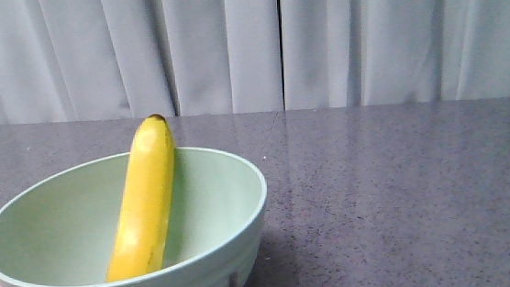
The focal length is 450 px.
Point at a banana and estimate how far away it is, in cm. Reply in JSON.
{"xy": [143, 221], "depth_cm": 35.4}
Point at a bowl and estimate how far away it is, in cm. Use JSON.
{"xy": [48, 242], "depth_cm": 37.0}
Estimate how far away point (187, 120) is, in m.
0.794
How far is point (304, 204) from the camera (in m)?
0.486
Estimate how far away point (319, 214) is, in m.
0.463
